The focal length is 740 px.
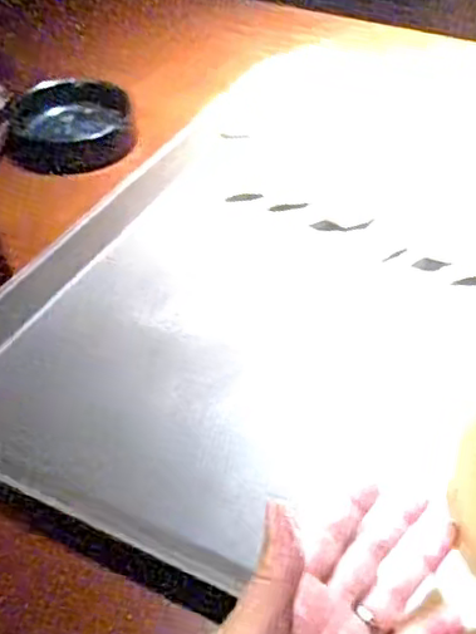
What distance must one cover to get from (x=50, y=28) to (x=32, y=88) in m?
0.051

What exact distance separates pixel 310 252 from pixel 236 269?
0.055m

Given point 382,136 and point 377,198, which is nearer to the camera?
point 377,198

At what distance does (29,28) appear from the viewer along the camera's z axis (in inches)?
24.49

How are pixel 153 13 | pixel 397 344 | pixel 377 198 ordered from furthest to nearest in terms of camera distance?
pixel 153 13 > pixel 377 198 > pixel 397 344

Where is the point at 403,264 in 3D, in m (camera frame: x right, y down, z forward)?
(0.117, -0.037, 0.514)

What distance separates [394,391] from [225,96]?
1.137 ft

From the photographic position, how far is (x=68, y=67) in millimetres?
643

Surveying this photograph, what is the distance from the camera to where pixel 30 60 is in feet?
2.061

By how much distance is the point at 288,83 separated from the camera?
693mm

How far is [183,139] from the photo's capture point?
1.993 feet

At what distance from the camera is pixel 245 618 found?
9.80 inches

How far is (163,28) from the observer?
0.683 metres

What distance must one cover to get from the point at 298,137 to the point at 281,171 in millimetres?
55

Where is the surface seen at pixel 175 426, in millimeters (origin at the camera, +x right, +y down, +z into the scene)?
(-36, 63, 425)

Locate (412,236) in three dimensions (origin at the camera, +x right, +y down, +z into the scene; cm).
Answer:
(12.6, -5.8, 52.5)

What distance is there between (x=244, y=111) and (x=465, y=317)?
28.2 cm

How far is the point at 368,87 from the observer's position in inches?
27.40

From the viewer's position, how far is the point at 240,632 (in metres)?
0.247

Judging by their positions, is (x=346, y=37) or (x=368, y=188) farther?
(x=346, y=37)

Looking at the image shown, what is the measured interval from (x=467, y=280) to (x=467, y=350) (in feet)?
0.200

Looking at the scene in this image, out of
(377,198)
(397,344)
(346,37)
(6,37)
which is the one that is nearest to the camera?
(397,344)

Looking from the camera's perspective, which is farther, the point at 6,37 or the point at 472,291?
the point at 6,37
